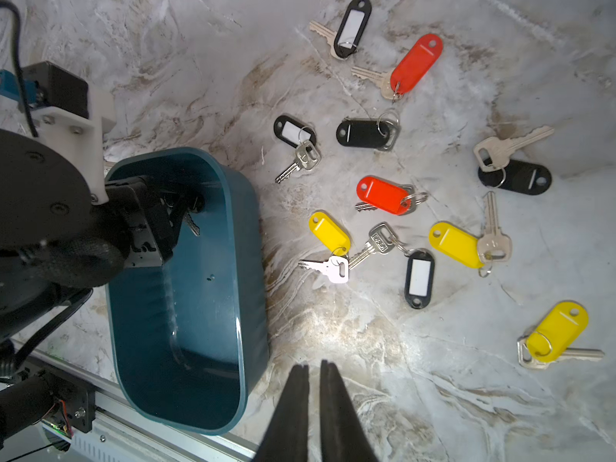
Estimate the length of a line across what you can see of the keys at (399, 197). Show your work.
Physical span ≈ 5.9 cm
Edge pixels: (356, 192), (424, 200)
Span in pixels = √((424 - 356)² + (200 - 192)²) = 68 px
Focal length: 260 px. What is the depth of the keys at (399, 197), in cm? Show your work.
Depth = focal length × physical span / span in pixels = 260 × 5.9 / 68 = 22.6 cm
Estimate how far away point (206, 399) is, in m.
0.275
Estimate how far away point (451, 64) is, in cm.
21.1
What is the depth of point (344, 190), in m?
0.247
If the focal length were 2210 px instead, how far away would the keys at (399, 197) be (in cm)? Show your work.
Depth = focal length × physical span / span in pixels = 2210 × 5.9 / 68 = 191.8 cm
